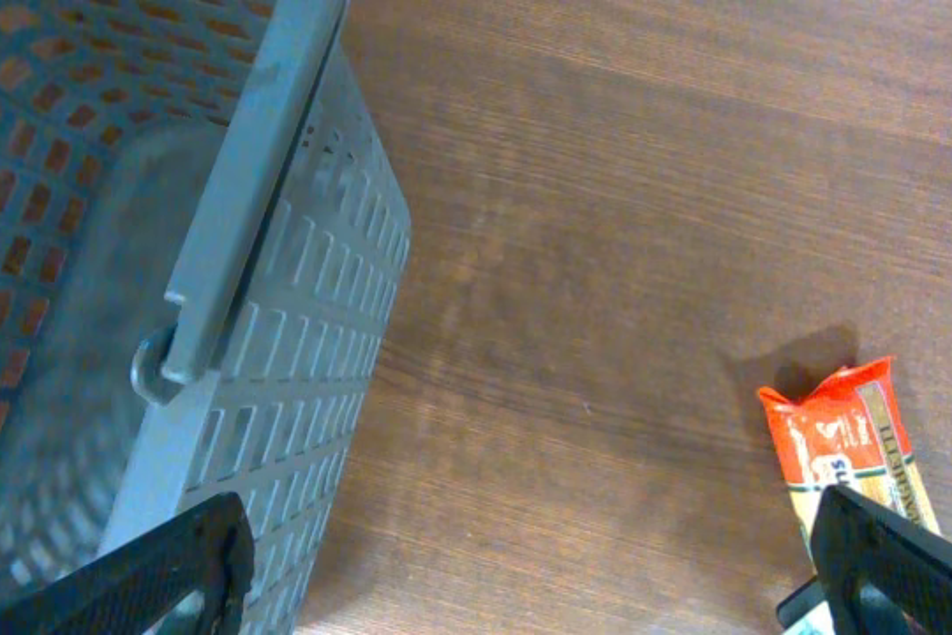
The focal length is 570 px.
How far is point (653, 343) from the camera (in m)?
0.414
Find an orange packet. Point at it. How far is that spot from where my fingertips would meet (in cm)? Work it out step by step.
Where the fingertips would meet: at (531, 521), depth ≈ 9.5 cm
Orange packet: at (841, 441), depth ≈ 36.7 cm
Forward = object depth - fingertip depth = 36.7 - 9.5 = 27.2 cm
Right of the fingertips ≈ 19.8 cm
Down from the fingertips ≈ 4.5 cm
Total distance = √(forward² + right² + down²) = √(27.2² + 19.8² + 4.5²) = 33.9 cm
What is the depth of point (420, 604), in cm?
39.7
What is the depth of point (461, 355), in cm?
41.8
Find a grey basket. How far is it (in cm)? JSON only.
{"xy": [191, 311], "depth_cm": 14.2}
